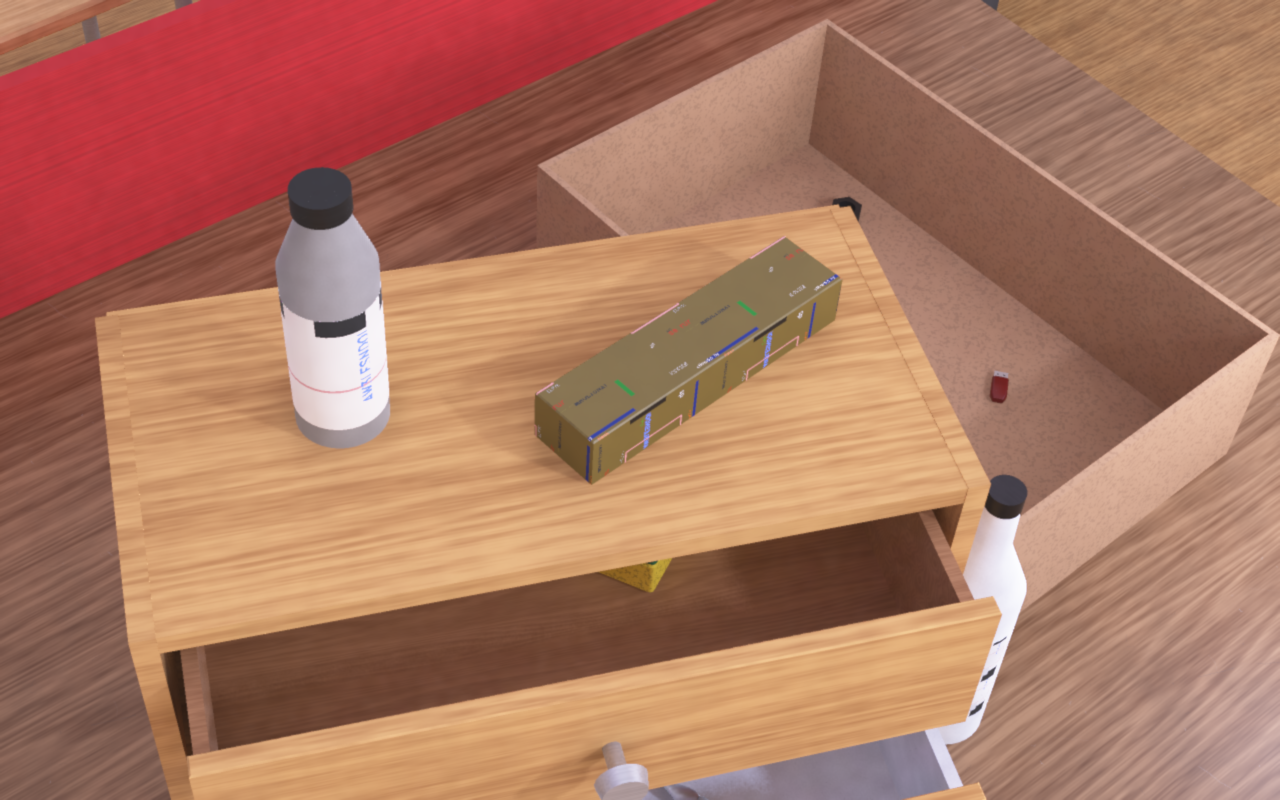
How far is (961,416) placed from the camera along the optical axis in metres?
1.827

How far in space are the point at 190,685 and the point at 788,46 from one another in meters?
1.229

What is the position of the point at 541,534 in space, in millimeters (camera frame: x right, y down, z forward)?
(-50, 69, 933)

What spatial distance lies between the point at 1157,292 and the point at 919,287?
0.879 feet

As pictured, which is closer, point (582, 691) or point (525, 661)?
point (582, 691)

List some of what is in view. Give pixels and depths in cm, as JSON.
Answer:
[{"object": "bottle", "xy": [332, 314], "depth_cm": 89.0}]

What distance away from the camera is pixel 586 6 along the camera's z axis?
212.8 cm

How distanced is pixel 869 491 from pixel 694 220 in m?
1.067

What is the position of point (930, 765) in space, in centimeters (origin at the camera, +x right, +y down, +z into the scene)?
(16.7, 21.0, 104.8)

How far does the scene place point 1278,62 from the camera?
3.634m

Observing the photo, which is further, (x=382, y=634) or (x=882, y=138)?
(x=882, y=138)

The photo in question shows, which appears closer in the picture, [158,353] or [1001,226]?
[158,353]

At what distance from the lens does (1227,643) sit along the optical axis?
166.2 centimetres

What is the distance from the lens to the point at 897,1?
2.296 meters

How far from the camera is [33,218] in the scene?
1799 mm

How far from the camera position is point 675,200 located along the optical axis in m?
1.984

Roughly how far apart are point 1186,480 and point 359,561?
109.4 cm

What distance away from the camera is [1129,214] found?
2049mm
